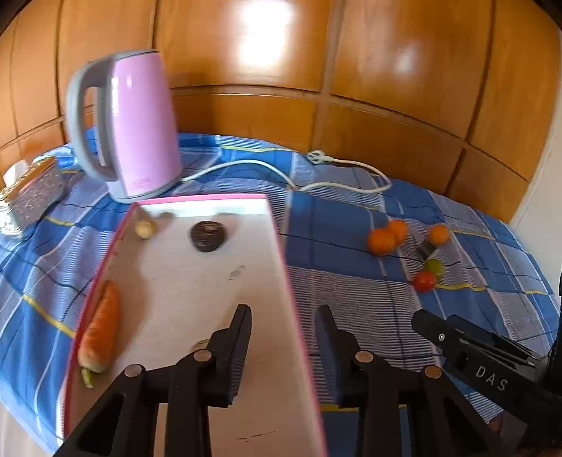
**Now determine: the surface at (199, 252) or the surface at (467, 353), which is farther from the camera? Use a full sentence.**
Of the surface at (199, 252) and the surface at (467, 353), the one with the larger depth is the surface at (199, 252).

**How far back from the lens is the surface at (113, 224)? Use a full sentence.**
From the viewpoint of this photo, the surface at (113, 224) is 28.2 centimeters away.

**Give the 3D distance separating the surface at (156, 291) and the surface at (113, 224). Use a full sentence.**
Measured point to point, the surface at (156, 291) and the surface at (113, 224) are 16.1 centimeters apart.

